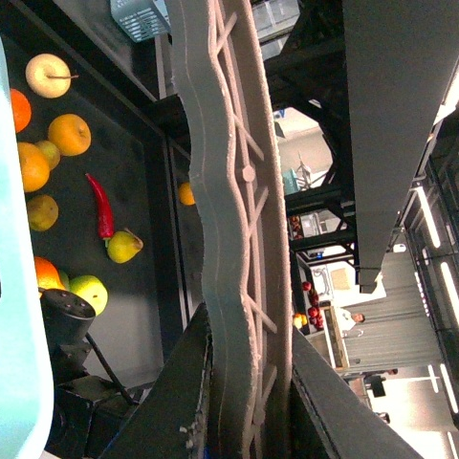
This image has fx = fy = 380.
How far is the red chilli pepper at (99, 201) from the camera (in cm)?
86.3
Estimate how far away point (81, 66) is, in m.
0.808
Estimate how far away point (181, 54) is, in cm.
7.3
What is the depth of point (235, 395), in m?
0.067
